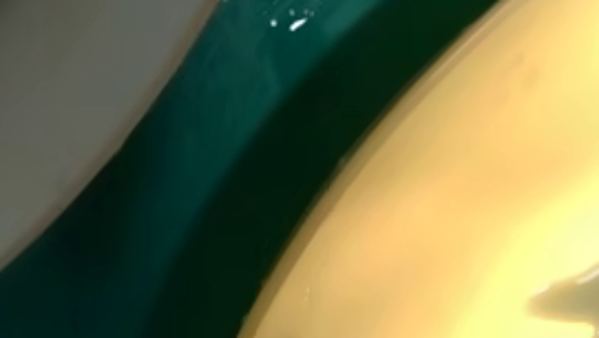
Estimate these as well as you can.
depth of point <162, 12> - 0.080m
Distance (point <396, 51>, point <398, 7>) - 0.005m
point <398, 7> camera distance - 0.089m
